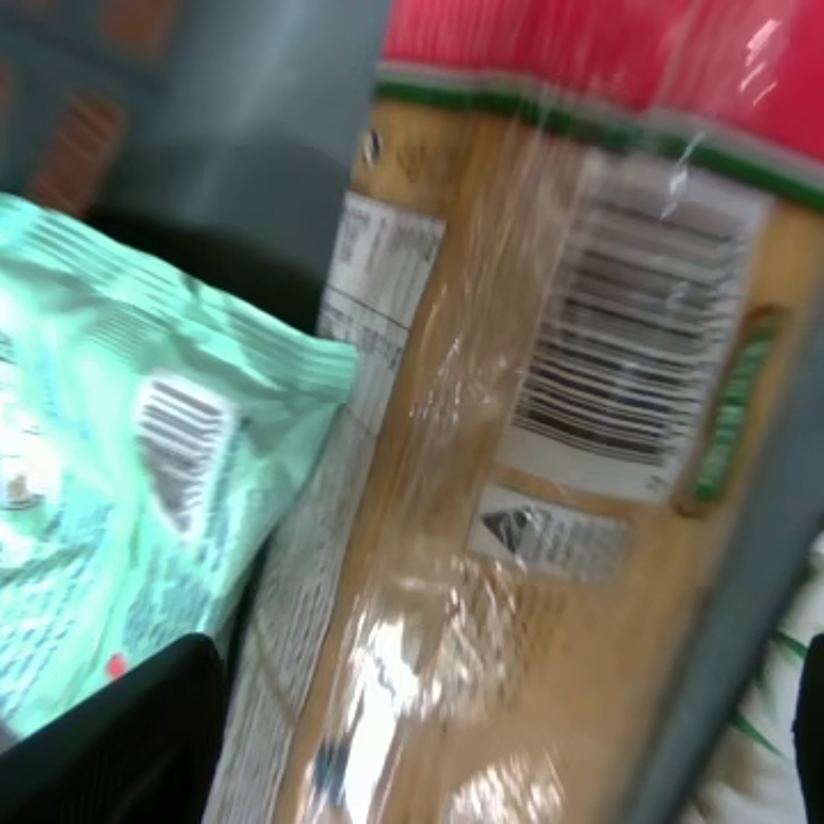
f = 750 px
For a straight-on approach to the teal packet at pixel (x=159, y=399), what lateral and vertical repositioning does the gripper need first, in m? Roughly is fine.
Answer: Left 0.06 m; up 0.02 m
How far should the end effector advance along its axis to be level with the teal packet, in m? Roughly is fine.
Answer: 0.04 m
